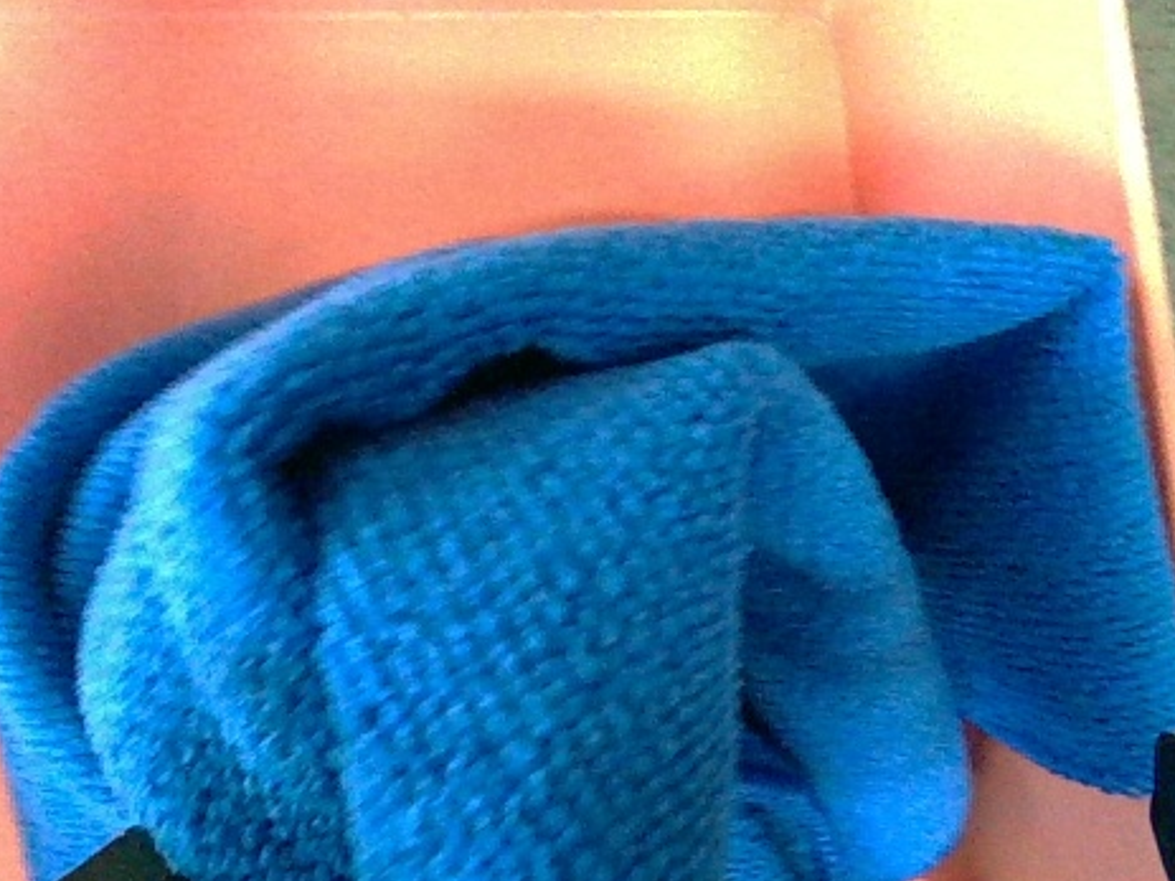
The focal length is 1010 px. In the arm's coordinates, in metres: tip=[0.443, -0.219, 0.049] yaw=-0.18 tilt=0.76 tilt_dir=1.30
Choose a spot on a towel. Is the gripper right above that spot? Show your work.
Towel: pixel (582, 663)
Going straight down, the gripper lands at: (612, 755)
Offset right in the image ≈ -0.014 m
Offset up in the image ≈ 0.005 m
Image right, in the arm's axes = (cos(yaw), sin(yaw)) = (cos(-0.18), sin(-0.18)) = (0.984, -0.179)
Image up, in the arm's axes = (-sin(yaw), cos(yaw)) = (0.179, 0.984)
Move = offset right · image right + offset up · image up = -0.014 · (0.984, -0.179) + 0.005 · (0.179, 0.984) = (-0.013, 0.007) m
Target = tip + move = (0.443, -0.219) + (-0.013, 0.007) = (0.430, -0.212) m
Length of the move = √((-0.013)² + 0.007²) = 0.015 m
Lined up (within 0.02 m)? 0.015 < 0.02, so yes
